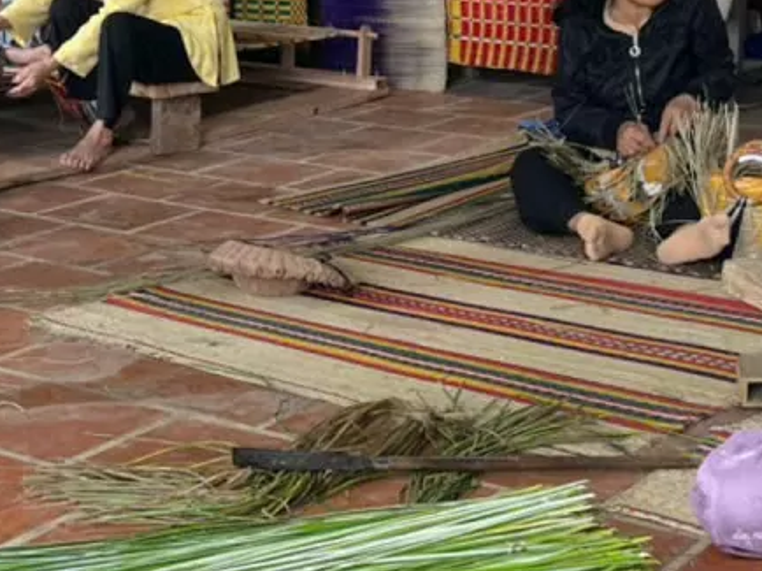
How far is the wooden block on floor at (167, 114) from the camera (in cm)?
586.7
